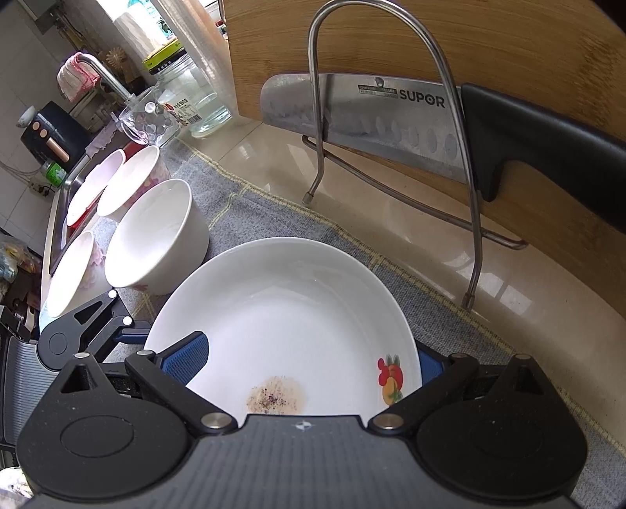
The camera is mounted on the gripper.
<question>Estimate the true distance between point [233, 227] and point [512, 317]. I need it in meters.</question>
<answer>0.221 meters.</answer>
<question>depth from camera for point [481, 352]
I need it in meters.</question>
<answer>0.132 meters.</answer>
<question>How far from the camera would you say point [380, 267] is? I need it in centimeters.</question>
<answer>18.0 centimeters.</answer>
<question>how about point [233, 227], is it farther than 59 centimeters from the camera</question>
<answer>No.</answer>
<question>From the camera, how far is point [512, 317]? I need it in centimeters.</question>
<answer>13.3 centimeters.</answer>
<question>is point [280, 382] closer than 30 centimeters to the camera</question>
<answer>Yes.</answer>
